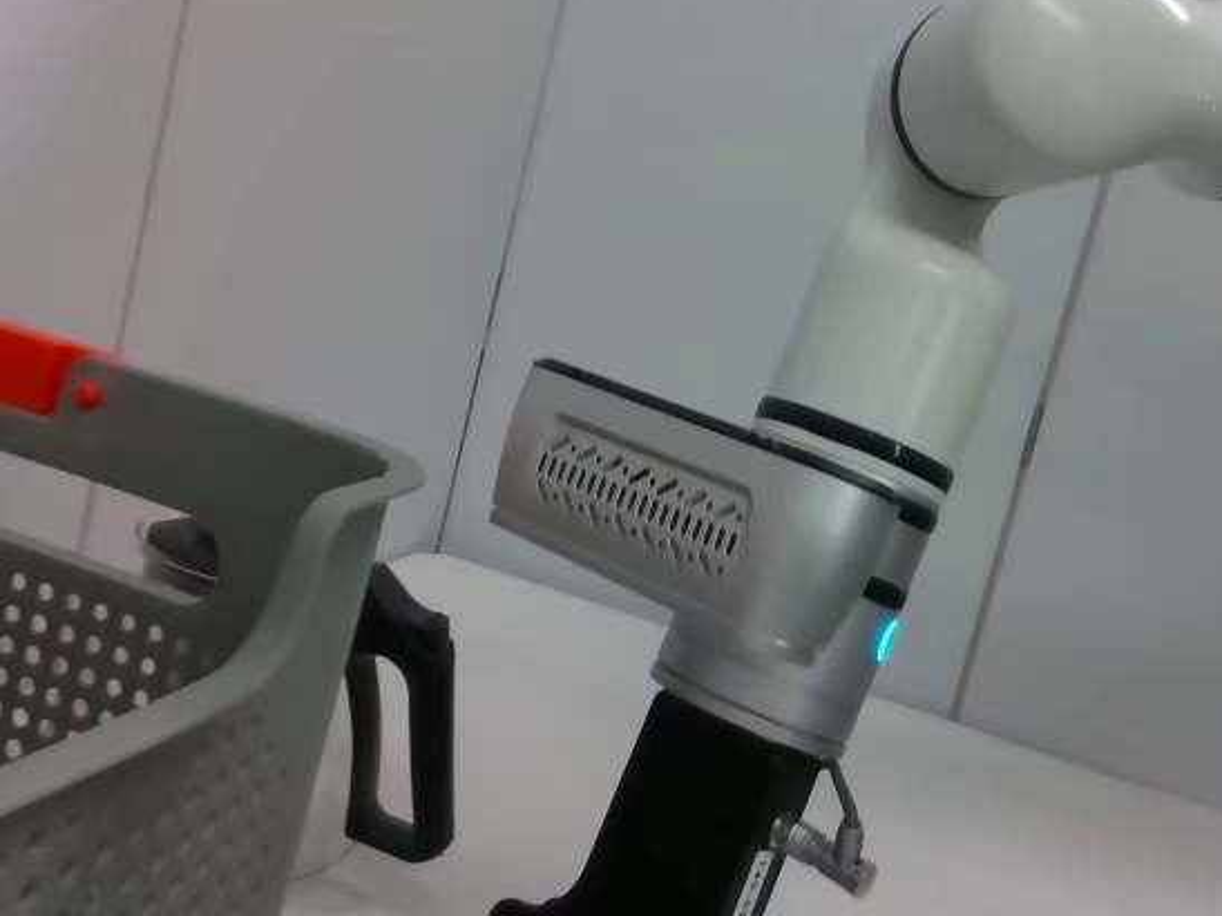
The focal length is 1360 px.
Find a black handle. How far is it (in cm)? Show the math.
Pixel: (398, 631)
Edge pixels: (398, 858), (402, 584)
Size in the image = √((402 - 398)² + (858 - 584)²) = 274 px
True size ≈ 10.4 cm
Distance = focal length × true size / size in the image = 1360 × 10.4 / 274 = 51.6 cm
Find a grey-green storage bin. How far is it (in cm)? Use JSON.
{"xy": [166, 713], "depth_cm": 26.6}
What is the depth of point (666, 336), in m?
0.965
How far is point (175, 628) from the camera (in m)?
0.404
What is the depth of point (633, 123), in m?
0.968
